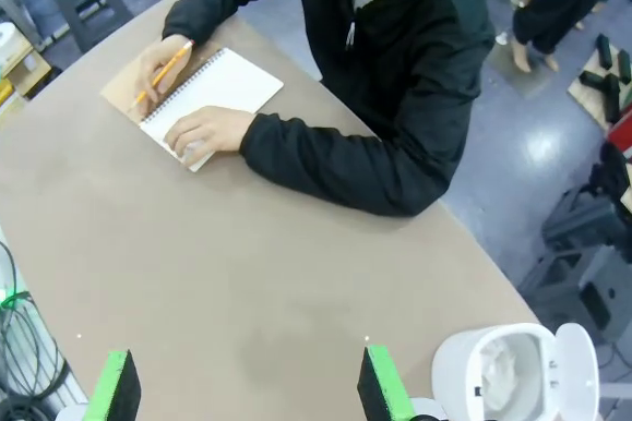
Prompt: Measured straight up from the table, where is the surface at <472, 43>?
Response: 17.0 centimeters

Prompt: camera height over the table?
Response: 54.1 centimeters

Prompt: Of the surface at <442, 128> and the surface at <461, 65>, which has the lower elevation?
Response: the surface at <442, 128>

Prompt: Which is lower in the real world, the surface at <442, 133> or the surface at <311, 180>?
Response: the surface at <311, 180>

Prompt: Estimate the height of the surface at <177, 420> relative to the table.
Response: 0.0 centimeters

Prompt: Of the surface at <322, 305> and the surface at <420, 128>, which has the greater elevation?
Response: the surface at <420, 128>

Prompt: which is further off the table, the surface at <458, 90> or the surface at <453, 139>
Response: the surface at <458, 90>

